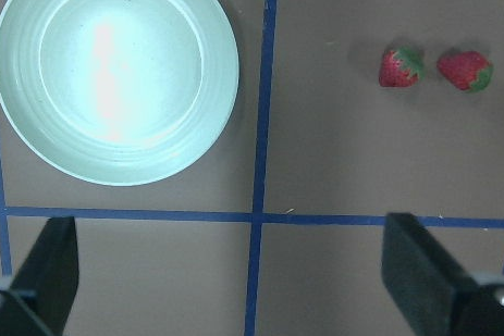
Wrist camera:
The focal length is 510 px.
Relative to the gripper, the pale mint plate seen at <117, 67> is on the left.
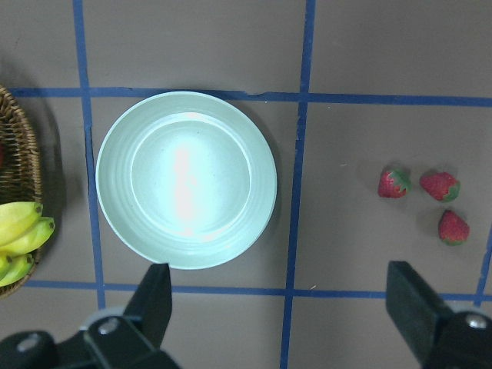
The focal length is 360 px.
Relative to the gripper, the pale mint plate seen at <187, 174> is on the left.
